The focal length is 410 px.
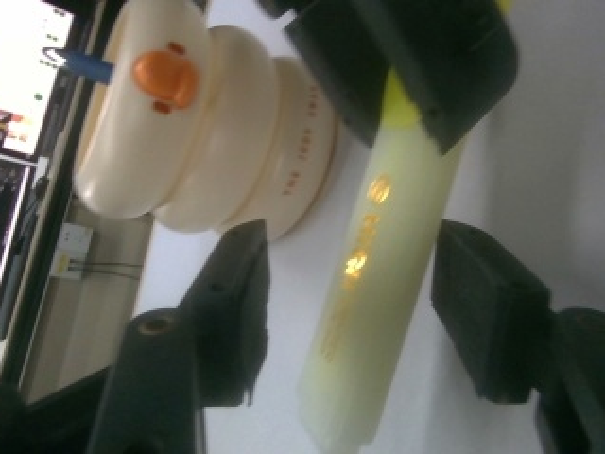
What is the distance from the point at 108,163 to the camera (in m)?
0.16

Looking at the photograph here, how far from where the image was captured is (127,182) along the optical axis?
16.0cm

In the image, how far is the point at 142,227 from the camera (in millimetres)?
1482

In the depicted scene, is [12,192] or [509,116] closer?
[509,116]

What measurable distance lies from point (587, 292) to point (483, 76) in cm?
6.0

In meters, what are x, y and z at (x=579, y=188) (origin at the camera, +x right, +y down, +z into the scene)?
(0.073, -0.010, 0.106)

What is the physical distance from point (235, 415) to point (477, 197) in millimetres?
170

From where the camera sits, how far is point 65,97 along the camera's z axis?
1749 mm

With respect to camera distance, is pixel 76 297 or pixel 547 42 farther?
pixel 76 297

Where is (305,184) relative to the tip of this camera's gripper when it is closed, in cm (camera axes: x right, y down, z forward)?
(-1.1, -2.7, 7.3)

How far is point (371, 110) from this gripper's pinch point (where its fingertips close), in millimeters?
39

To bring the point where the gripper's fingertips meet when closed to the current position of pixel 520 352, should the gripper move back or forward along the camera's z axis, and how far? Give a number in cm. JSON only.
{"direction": "back", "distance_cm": 4.2}

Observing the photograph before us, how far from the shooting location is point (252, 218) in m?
0.19

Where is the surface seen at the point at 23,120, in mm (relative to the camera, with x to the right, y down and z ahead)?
(-1122, -431, 1666)

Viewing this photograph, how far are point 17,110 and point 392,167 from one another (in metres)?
2.00

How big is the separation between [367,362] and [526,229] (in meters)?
0.06

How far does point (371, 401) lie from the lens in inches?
3.65

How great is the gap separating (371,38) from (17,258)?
192.4 centimetres

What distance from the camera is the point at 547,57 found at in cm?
12.1

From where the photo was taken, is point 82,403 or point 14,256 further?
point 14,256

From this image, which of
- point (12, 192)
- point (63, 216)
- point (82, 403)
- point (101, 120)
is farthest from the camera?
point (12, 192)

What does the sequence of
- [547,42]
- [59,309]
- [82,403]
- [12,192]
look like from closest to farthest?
[82,403] < [547,42] < [59,309] < [12,192]

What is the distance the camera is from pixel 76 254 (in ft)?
4.44

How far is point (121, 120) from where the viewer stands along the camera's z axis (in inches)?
5.83

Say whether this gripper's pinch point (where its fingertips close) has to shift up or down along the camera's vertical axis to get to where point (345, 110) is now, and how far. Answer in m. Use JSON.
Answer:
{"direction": "up", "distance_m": 0.039}

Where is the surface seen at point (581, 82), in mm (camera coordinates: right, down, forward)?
(77, -40, 111)

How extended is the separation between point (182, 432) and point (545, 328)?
0.196 ft
